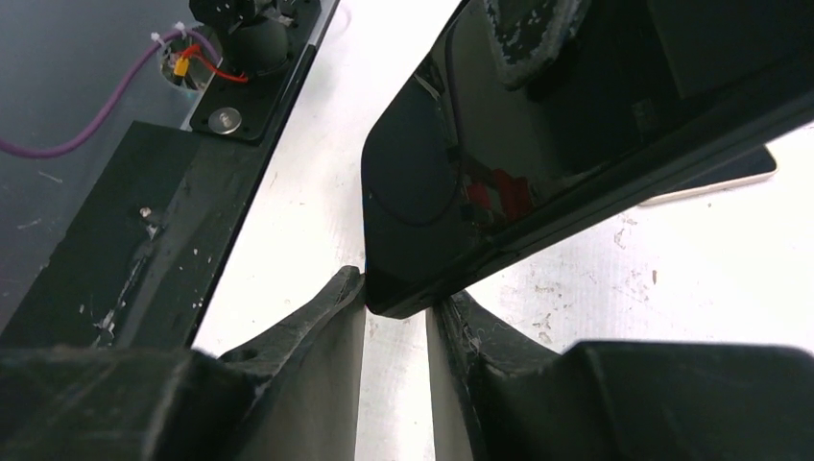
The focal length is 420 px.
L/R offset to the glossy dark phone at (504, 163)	Right by 0.024 m.
